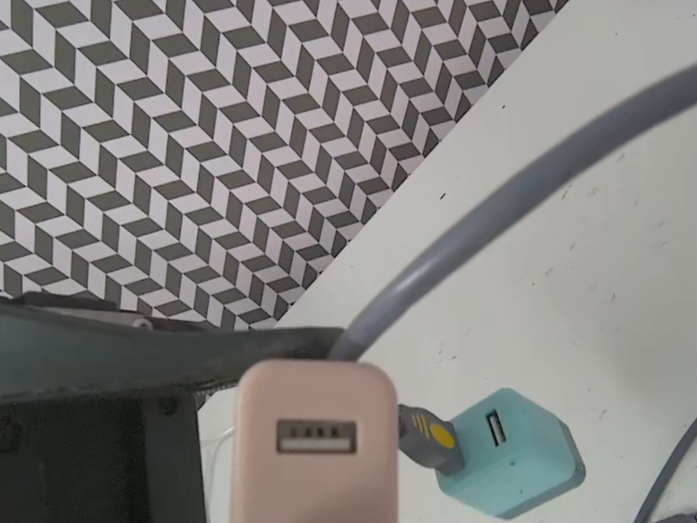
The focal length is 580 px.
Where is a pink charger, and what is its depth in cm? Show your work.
Location: (309, 460)
Endpoints: (231, 504), (398, 508)
Span in the image = sqrt((398 - 231)**2 + (508 - 504)**2) = 167 px
True span ~ 2.7 cm
Distance from the camera = focal length * true span / span in the image = 580 * 2.7 / 167 = 9.4 cm
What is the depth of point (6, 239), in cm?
59.5
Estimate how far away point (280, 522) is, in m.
0.09
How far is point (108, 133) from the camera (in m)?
0.57
